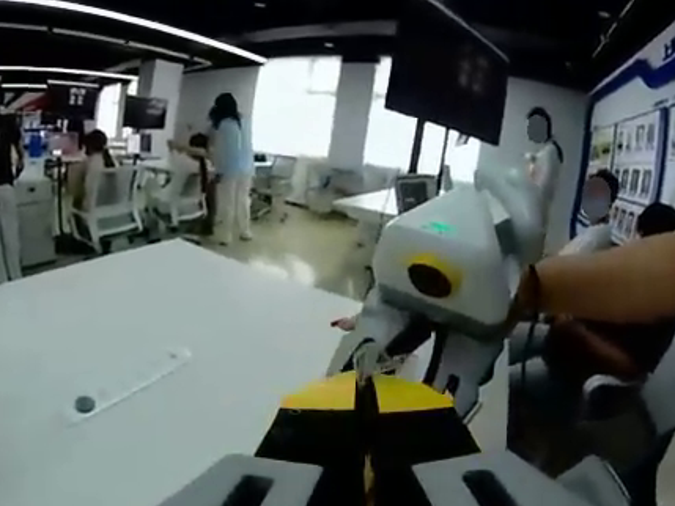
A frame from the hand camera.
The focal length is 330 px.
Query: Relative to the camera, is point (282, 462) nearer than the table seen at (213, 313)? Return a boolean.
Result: true
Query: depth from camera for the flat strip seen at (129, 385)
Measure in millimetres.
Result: roughly 468 millimetres
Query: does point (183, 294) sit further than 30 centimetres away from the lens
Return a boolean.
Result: true
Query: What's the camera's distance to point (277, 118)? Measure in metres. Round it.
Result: roughly 5.41 metres
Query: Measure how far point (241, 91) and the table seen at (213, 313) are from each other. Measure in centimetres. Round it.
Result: roughly 593 centimetres
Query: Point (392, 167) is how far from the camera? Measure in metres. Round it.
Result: roughly 4.90 metres
